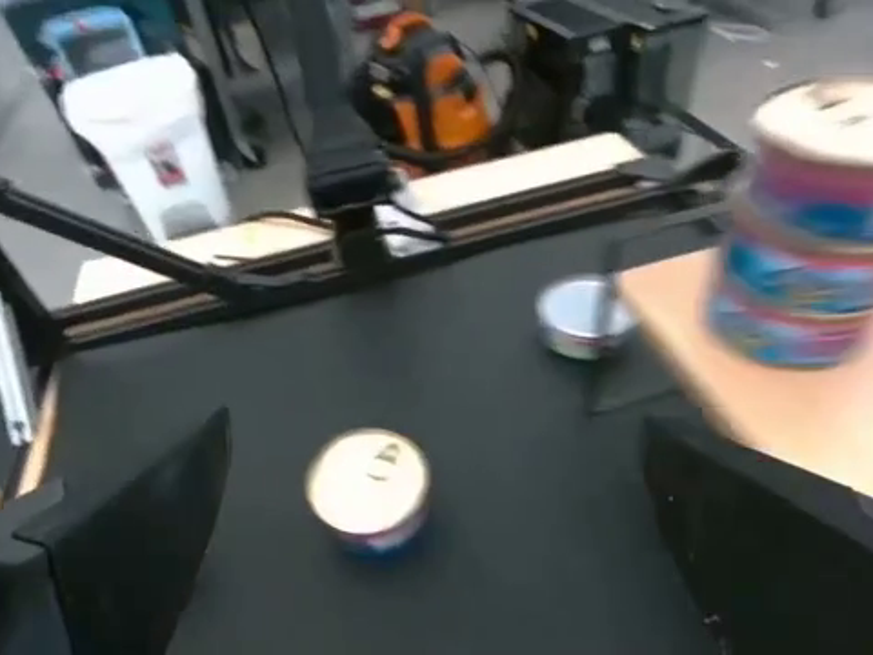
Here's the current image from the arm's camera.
- Suppose someone pokes the pink salmon tin at <857, 179> so it slides left in the picture; does it go away from the centre or toward the centre of the frame?
- Toward the centre.
- Someone sharing the camera's viewpoint is told to glance toward the pink salmon tin at <857, 179>. With 12 o'clock straight ahead, should they glance nearer 9 o'clock or 3 o'clock?
- 3 o'clock.
